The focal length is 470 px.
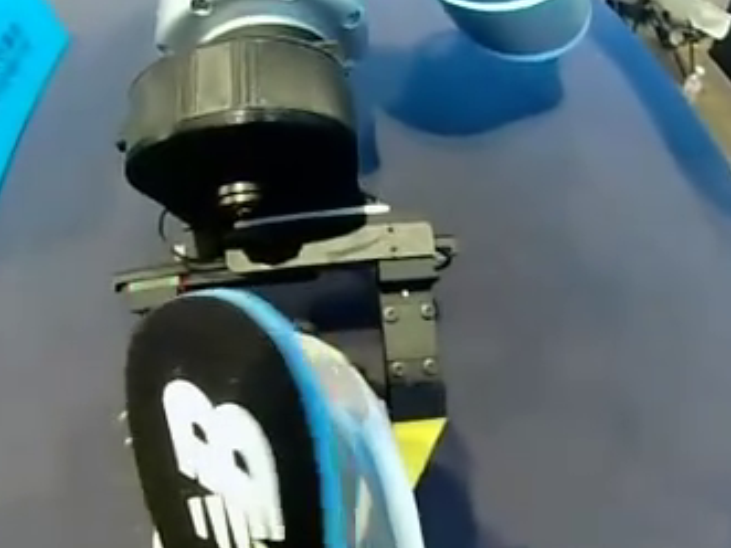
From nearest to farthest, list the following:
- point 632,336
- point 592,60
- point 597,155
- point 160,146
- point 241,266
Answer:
1. point 160,146
2. point 241,266
3. point 632,336
4. point 597,155
5. point 592,60

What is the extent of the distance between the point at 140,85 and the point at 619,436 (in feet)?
0.841

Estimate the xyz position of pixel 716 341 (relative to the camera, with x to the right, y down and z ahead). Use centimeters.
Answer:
(22.4, 2.7, 23.4)

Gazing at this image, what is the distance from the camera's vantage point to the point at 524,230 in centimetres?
27.3

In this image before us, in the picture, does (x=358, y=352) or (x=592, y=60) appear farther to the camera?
(x=592, y=60)

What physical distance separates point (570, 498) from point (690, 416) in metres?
0.093

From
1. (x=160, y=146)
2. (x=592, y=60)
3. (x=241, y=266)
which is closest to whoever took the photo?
(x=160, y=146)

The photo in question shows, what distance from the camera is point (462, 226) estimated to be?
0.275 m

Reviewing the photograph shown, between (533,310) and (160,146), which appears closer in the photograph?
(160,146)

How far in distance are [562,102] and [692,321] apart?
19.0cm

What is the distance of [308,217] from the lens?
0.548ft

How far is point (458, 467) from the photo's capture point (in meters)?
0.208

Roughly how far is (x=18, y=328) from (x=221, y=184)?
244 mm

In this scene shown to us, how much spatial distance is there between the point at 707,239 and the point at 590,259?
0.364ft

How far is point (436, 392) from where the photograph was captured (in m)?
0.165

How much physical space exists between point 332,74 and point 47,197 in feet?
1.041

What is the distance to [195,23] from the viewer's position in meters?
0.164

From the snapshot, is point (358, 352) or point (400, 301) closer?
point (400, 301)

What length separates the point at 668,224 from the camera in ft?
0.904

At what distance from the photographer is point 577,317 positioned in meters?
0.244

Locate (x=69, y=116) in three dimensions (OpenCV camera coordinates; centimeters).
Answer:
(-27.6, -17.1, 37.3)

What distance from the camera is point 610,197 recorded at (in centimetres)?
28.6

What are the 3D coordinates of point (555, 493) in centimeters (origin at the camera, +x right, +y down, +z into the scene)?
(9.7, 10.2, 19.8)
